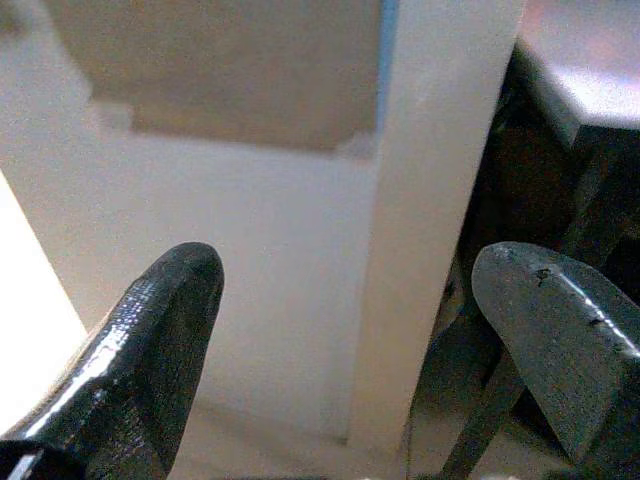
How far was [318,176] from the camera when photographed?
0.423 metres

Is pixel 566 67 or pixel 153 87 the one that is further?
pixel 153 87

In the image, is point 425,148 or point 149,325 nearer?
point 149,325

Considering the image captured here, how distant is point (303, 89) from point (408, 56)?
96 mm

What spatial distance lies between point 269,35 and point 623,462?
0.360m

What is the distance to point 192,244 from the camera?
0.094m

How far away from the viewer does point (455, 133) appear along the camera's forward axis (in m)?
0.357

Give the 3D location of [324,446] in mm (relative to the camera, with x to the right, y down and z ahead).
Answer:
(2, 405, 768)

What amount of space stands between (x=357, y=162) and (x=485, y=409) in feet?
1.002

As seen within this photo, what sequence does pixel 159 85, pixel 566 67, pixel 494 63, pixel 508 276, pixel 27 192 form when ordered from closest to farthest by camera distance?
1. pixel 508 276
2. pixel 566 67
3. pixel 494 63
4. pixel 159 85
5. pixel 27 192

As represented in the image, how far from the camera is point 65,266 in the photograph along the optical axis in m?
0.663

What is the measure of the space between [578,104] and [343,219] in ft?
0.897

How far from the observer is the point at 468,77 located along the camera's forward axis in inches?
12.84

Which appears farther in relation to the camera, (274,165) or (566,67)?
(274,165)

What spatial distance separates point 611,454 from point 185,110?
16.89 inches

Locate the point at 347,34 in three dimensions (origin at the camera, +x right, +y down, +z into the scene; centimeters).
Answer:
(2.0, -16.6, 32.5)

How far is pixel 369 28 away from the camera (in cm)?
31.9

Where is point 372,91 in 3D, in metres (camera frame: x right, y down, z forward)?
(0.043, -0.128, 0.351)

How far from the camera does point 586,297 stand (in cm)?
6.9

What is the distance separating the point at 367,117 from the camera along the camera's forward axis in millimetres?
369

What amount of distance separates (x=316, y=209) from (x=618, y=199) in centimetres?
28.5

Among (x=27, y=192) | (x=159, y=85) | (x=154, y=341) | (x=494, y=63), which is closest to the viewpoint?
(x=154, y=341)

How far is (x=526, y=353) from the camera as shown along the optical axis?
0.085m
